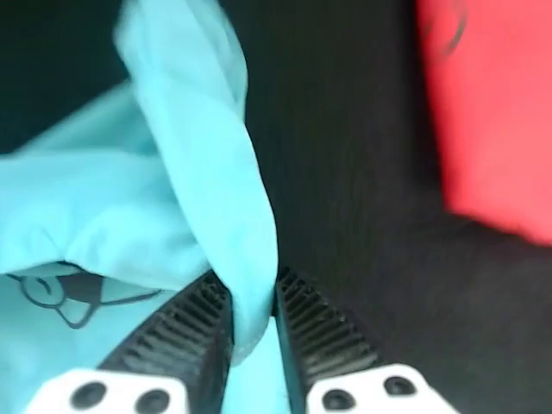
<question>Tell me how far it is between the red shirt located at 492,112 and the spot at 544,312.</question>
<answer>4.3 in</answer>
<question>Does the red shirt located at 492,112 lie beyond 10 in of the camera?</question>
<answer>No</answer>
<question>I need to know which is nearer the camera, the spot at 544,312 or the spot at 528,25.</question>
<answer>The spot at 528,25</answer>
